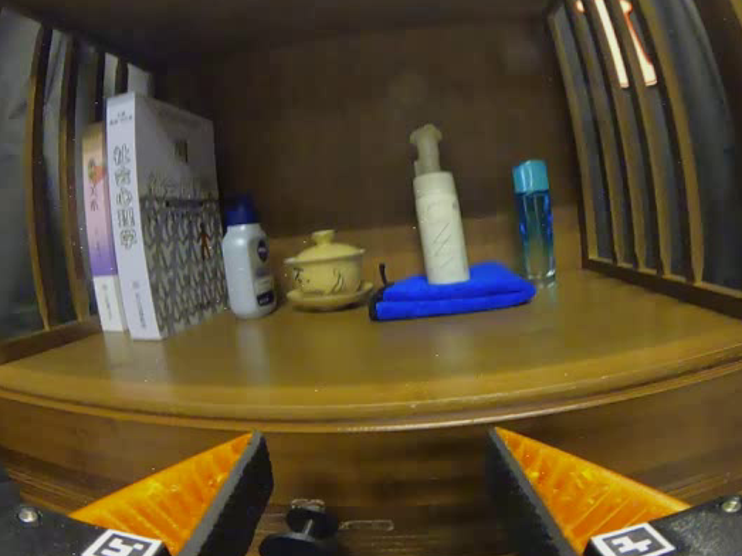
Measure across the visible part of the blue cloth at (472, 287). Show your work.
Actual size ≈ 13.3 cm
Edge pixels: (376, 300), (528, 281)
Size in the image = √((528 - 376)² + (300 - 281)²) = 153 px
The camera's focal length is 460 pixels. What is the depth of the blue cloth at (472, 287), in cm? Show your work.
Distance = focal length · actual size / size in the image = 460 · 13.3 / 153 = 40.0 cm
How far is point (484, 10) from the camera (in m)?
0.493
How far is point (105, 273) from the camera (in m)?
0.411
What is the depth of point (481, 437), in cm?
19.3
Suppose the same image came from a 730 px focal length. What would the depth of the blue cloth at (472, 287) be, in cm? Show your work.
Distance = focal length · actual size / size in the image = 730 · 13.3 / 153 = 63.5 cm
